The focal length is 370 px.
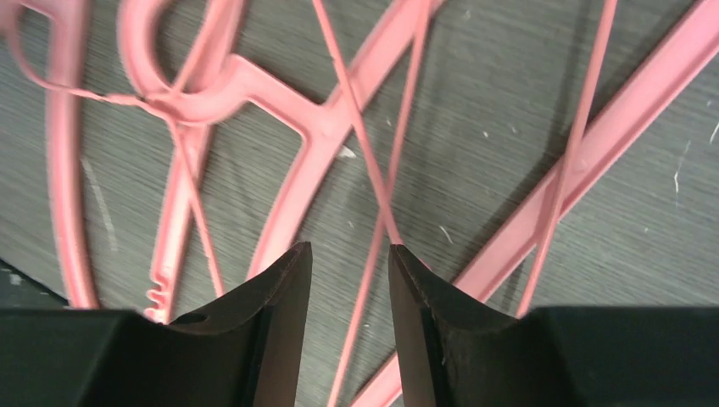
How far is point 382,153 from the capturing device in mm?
179

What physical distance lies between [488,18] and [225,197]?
0.16 meters

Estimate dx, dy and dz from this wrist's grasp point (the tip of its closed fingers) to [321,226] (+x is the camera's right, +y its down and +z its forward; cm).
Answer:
(-1.5, -0.8, 4.9)

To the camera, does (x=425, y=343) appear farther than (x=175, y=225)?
No

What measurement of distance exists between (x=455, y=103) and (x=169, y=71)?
0.15 metres

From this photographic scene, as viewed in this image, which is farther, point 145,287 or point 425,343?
point 145,287

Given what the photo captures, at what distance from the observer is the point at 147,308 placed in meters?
0.24

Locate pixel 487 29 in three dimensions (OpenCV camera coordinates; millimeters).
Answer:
(56, -75, 153)

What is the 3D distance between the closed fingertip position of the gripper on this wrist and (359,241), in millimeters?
45

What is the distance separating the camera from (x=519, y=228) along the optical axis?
0.535ft

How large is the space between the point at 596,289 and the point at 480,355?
6.00 inches

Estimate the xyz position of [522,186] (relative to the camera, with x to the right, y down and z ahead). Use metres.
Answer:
(0.076, -0.010, 0.165)

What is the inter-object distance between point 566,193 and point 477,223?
39 mm

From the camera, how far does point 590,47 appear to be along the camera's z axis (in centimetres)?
14.4

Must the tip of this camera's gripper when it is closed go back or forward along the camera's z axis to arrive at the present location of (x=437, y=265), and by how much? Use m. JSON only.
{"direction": "forward", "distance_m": 0.035}

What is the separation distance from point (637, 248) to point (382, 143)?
121mm

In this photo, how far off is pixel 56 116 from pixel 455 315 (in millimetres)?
266

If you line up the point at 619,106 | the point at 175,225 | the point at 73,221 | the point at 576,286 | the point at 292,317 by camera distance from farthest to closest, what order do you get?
the point at 73,221
the point at 175,225
the point at 576,286
the point at 619,106
the point at 292,317

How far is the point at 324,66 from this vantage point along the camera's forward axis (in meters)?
0.18

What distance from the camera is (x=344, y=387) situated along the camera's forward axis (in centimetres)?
21.8

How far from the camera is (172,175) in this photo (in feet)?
0.68

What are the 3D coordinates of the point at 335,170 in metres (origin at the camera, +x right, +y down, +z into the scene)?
(-0.010, -0.019, 0.188)

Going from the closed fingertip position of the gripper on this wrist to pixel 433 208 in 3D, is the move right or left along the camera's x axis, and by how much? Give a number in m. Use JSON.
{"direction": "right", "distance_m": 0.041}

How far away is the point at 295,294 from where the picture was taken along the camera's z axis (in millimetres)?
107

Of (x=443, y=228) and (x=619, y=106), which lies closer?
(x=619, y=106)

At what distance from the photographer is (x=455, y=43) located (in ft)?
0.52

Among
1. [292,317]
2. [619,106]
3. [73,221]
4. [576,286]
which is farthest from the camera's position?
[73,221]
